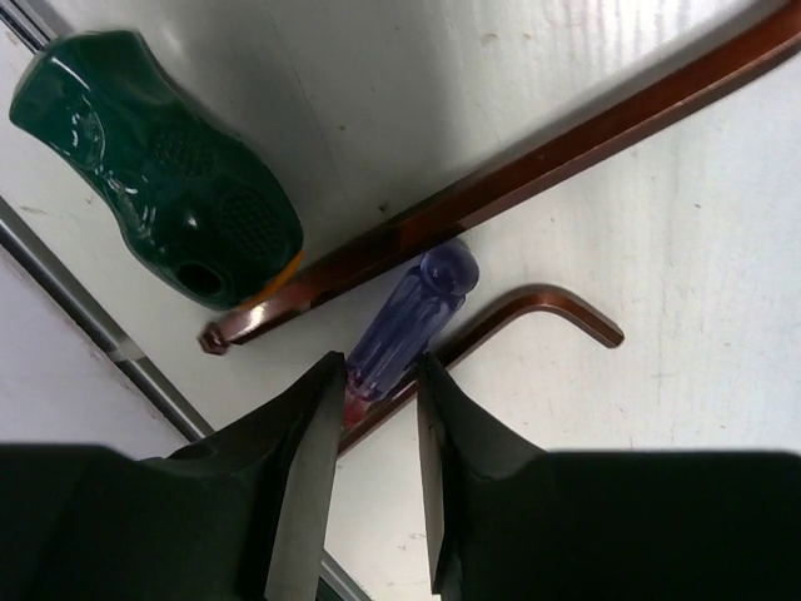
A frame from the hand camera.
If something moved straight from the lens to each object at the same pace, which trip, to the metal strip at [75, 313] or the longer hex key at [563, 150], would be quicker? the longer hex key
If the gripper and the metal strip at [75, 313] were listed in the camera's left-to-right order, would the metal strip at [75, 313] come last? no
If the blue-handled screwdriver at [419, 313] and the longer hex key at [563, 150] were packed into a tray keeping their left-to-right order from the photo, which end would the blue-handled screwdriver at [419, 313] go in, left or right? left
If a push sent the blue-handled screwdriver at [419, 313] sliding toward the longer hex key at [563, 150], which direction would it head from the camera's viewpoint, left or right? right
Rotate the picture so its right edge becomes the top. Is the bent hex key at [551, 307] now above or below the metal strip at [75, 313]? above
